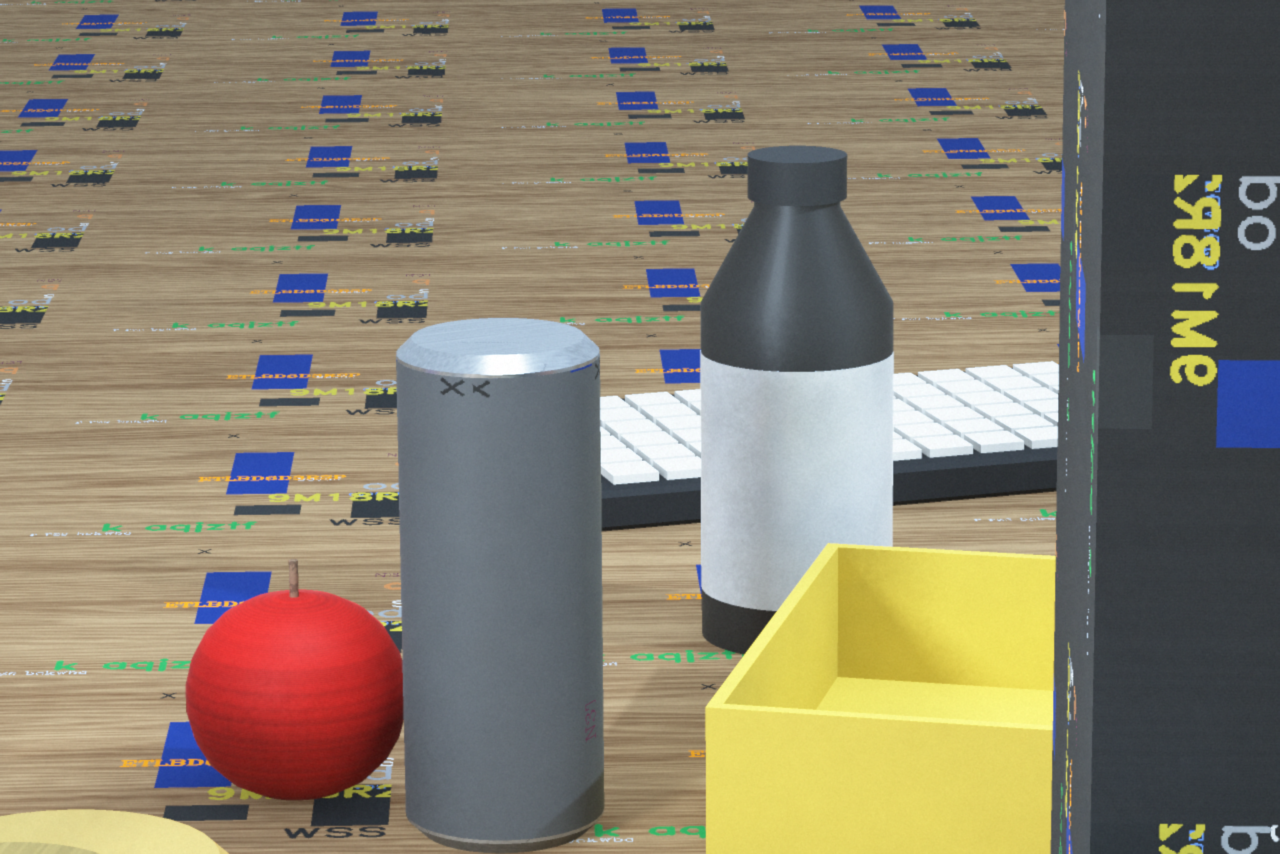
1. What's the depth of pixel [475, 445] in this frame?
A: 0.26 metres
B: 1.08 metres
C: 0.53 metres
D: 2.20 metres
B
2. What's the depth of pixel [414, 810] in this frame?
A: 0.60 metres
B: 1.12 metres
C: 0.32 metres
B
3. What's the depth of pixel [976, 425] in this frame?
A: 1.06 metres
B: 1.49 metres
B
